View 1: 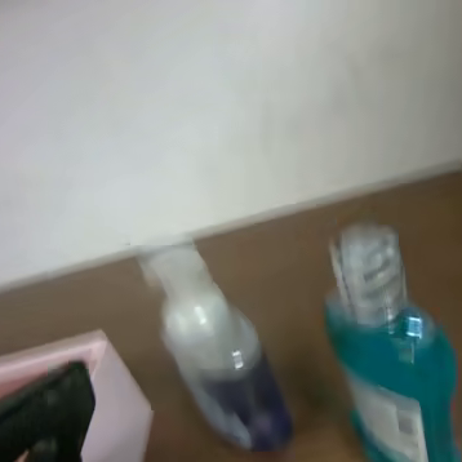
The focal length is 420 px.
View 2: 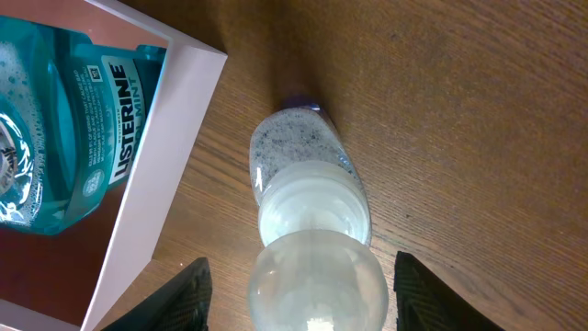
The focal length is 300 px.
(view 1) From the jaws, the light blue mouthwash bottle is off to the right as seen in the photo.
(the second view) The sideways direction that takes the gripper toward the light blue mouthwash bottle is left.
